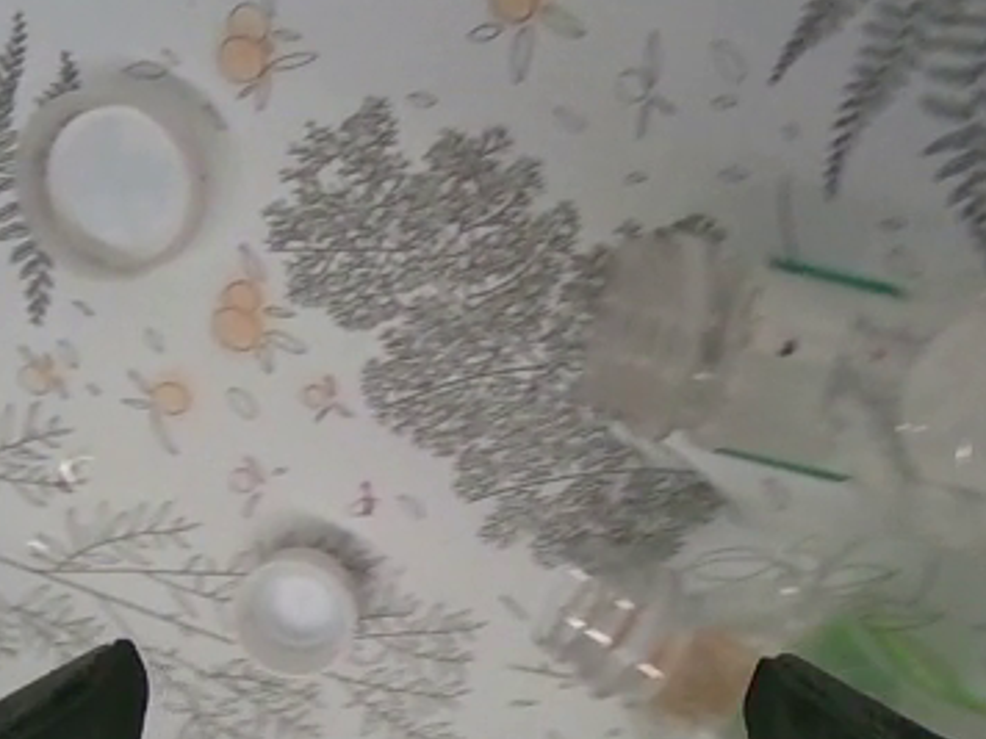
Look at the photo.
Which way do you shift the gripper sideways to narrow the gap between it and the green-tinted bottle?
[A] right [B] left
A
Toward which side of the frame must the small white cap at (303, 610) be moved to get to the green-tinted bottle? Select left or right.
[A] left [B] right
B
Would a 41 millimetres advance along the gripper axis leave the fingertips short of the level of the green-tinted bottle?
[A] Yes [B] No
A
